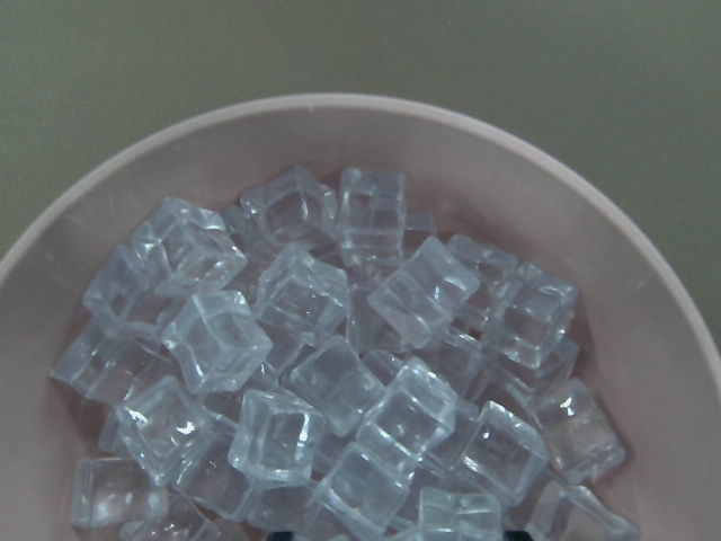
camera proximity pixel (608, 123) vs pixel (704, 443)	pixel (704, 443)
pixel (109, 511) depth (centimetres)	16.1
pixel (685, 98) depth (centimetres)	22.4
